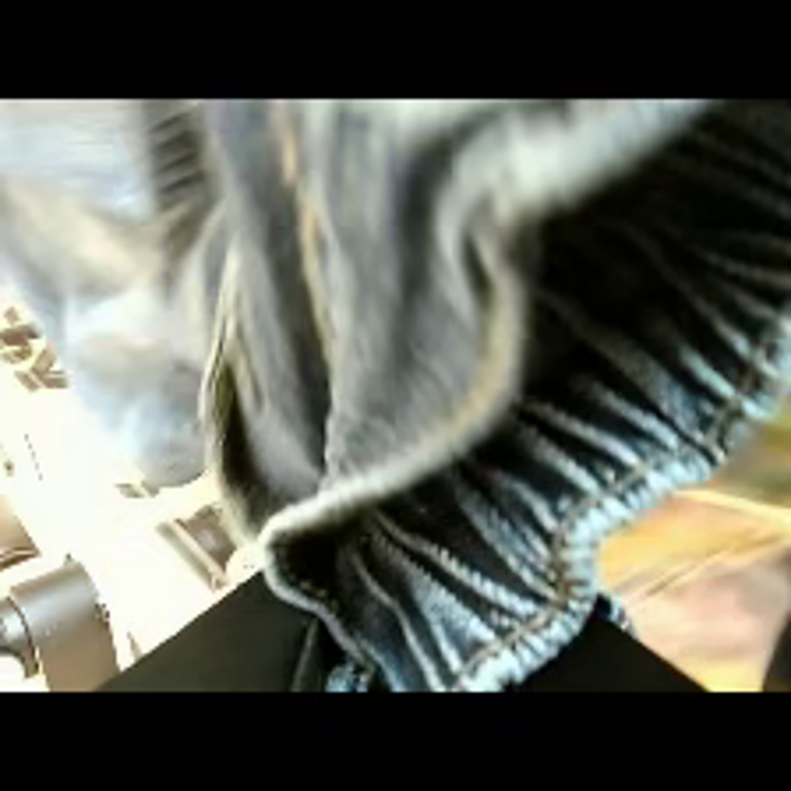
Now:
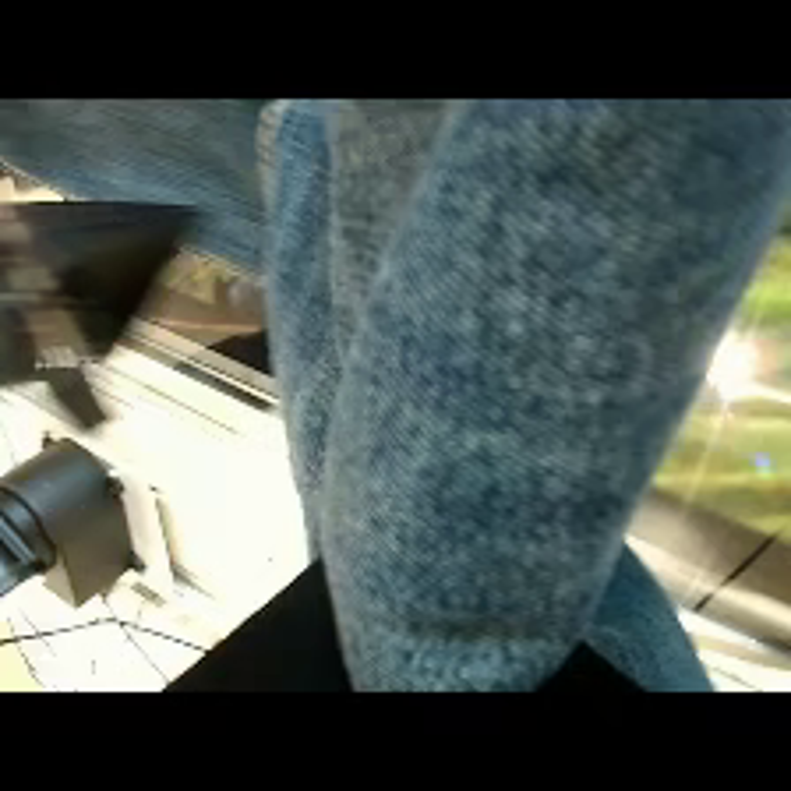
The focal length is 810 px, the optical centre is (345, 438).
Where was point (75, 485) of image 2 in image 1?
[69, 598]
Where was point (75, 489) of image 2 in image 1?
[68, 601]
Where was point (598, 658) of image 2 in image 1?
on the gripper
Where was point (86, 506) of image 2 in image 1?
[74, 618]
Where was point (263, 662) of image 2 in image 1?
on the gripper
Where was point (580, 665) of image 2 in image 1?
on the gripper
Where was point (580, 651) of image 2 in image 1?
on the gripper
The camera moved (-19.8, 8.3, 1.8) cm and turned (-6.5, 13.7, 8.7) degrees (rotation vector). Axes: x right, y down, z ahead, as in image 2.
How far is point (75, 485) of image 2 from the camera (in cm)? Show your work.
In image 1: (69, 598)
Lens distortion: small
Corrected for the turn = (69, 598) rotated by (6.5, -13.7, -8.7) degrees = (-138, 576)
Disparity in x = -138 - 75 = -213 px
Pixels from centre = -138 - 345 = -483 px
Depth = (focal length × move right - pixels from centre × move ahead) / disparity = (810 × (-19.8) - (-483) × 1.8) / (-213) = (-16038 - (-869.4)) / (-213) = -15168.6 / (-213) = 71.2 cm
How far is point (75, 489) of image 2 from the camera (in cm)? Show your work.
In image 1: (68, 601)
Lens distortion: small
Corrected for the turn = (68, 601) rotated by (6.5, -13.7, -8.7) degrees = (-138, 580)
Disparity in x = -138 - 75 = -213 px
Pixels from centre = -138 - 345 = -483 px
Depth = (focal length × move right - pixels from centre × move ahead) / disparity = (810 × (-19.8) - (-483) × 1.8) / (-213) = (-16038 - (-869.4)) / (-213) = -15168.6 / (-213) = 71.2 cm
